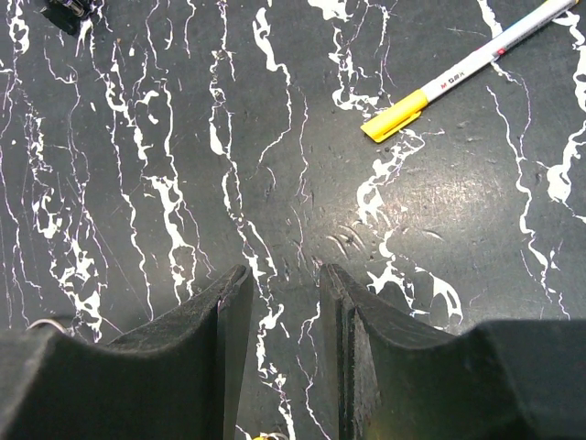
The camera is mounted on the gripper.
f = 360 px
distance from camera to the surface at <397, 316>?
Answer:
86 millimeters.
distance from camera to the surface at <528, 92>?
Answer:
209 millimeters.
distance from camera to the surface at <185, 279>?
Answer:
274 millimeters.
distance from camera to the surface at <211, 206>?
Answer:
272 millimeters.
